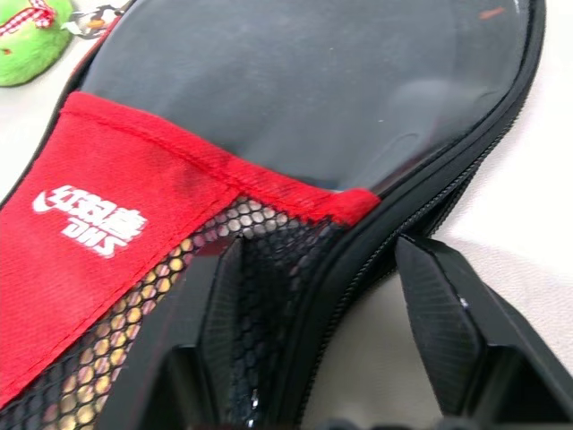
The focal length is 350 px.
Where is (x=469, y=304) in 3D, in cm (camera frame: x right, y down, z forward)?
(3.5, 1.7, 6.6)

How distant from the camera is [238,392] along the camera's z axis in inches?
3.22

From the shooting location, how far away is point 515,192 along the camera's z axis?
0.376ft

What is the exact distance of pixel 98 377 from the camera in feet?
0.29

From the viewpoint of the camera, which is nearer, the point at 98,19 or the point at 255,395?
the point at 255,395

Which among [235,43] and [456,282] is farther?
[235,43]

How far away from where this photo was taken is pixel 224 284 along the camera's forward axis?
0.07m

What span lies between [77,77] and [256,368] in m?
0.15

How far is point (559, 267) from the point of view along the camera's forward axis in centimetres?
10.3

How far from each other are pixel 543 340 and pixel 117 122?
0.13 meters

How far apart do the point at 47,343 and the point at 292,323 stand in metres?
0.07

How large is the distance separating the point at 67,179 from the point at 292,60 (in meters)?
0.09

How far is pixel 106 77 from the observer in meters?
0.13

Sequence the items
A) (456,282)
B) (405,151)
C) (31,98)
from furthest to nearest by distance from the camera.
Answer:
1. (31,98)
2. (405,151)
3. (456,282)

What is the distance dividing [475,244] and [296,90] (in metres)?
0.08

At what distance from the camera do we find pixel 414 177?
0.09m

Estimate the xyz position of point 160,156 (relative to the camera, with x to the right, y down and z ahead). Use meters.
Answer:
(-0.040, -0.019, 0.115)

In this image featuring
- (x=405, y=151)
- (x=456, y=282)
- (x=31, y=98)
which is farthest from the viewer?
(x=31, y=98)

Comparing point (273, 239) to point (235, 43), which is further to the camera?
point (235, 43)

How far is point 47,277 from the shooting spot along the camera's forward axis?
10.3 centimetres

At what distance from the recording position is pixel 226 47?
0.13 meters

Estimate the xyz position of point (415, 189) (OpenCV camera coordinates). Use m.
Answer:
(0.034, -0.007, 0.091)

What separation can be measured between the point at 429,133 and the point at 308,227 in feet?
0.14
